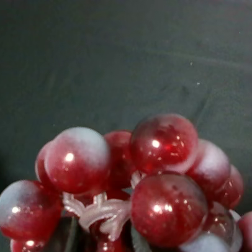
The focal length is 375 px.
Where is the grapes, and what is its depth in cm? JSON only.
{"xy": [159, 205], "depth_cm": 9.0}
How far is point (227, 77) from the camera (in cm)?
42.0
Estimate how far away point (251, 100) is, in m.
0.40
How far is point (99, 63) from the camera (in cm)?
46.3
